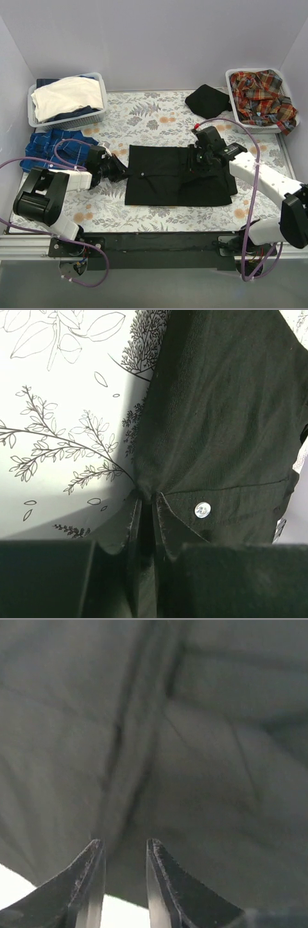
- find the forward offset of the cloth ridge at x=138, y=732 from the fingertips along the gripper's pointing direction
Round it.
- 9 cm
